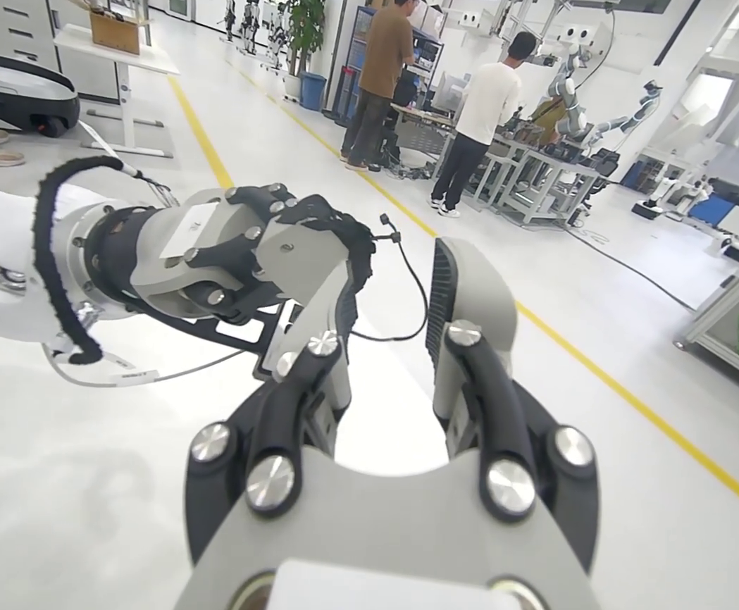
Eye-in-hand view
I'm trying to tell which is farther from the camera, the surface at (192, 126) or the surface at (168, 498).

the surface at (192, 126)

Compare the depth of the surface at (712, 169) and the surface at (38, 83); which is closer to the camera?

the surface at (38, 83)

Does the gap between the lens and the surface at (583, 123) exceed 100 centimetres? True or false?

true

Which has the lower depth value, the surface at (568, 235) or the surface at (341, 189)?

the surface at (341, 189)

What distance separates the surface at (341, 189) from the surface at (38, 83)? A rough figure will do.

approx. 201 centimetres

